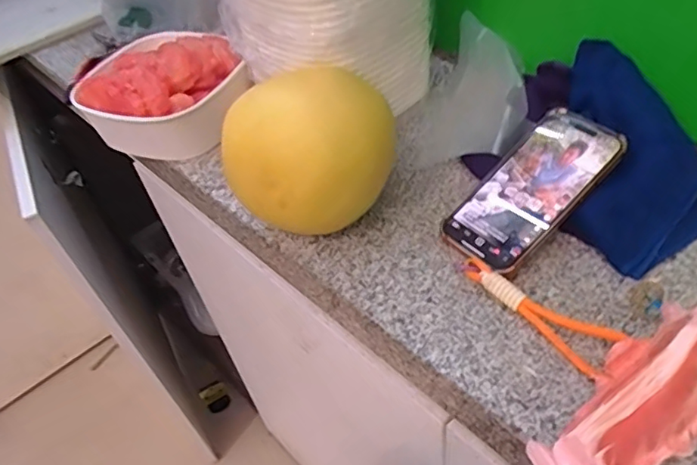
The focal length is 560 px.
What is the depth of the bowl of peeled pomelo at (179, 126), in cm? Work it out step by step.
Edge pixels: (71, 89), (248, 89)
Physical size across the line of sight ≈ 17.2 cm
Size in pixels = 248 - 71 = 177 px
Depth = focal length * physical size / size in pixels = 560 * 17.2 / 177 = 54.4 cm
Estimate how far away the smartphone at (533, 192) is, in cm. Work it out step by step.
Edge pixels: (595, 123), (469, 257)
Physical size across the line of sight ≈ 14.4 cm
Size in pixels = sqrt((595 - 469)^2 + (257 - 123)^2) = 184 px
Depth = focal length * physical size / size in pixels = 560 * 14.4 / 184 = 43.8 cm
